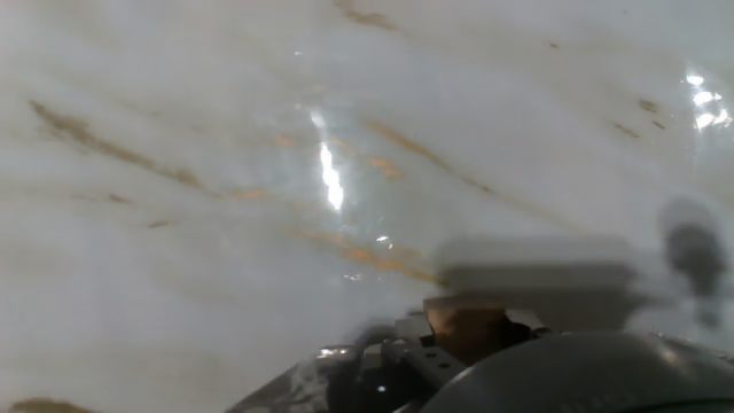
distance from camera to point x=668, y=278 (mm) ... 261
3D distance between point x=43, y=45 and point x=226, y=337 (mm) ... 178
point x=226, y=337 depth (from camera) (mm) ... 265
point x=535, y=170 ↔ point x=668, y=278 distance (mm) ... 85
